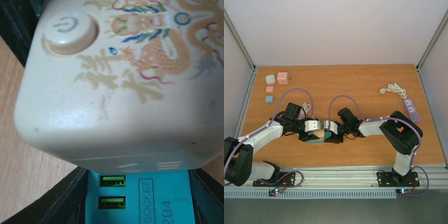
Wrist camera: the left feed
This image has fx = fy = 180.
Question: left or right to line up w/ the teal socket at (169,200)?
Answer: Right!

